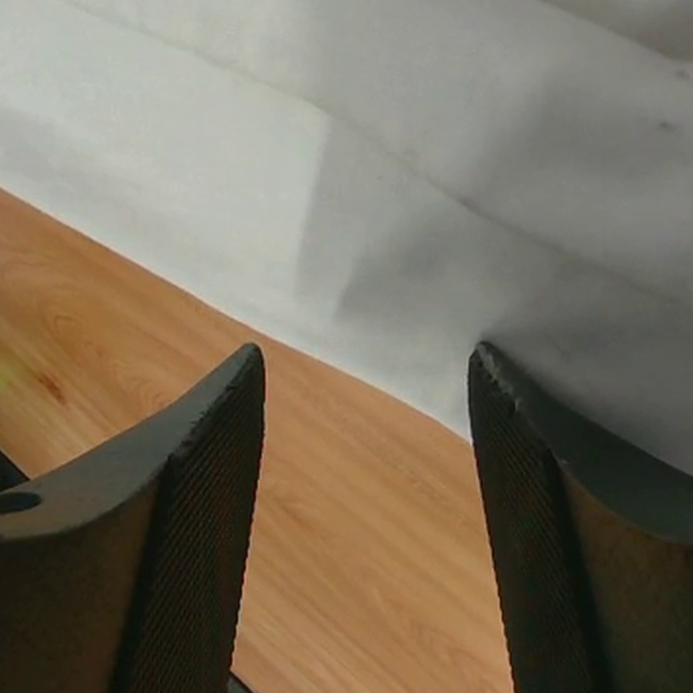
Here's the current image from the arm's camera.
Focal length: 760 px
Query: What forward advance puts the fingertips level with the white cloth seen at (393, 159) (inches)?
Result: 0.7 in or so.
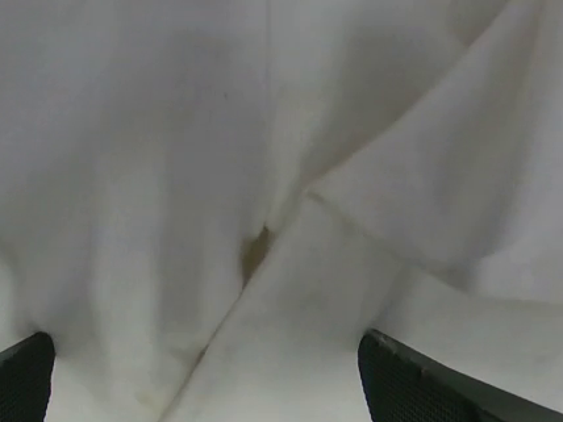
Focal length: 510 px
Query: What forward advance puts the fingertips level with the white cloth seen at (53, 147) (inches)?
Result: 0.7 in or so.
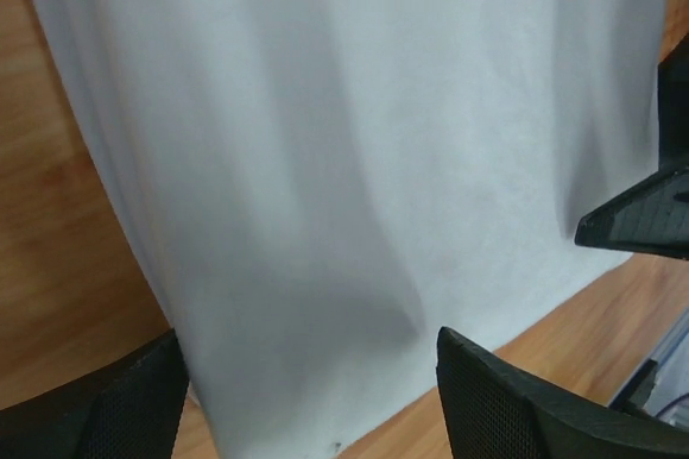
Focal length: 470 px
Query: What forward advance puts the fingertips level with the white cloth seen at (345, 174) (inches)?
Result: 1.2 in or so.
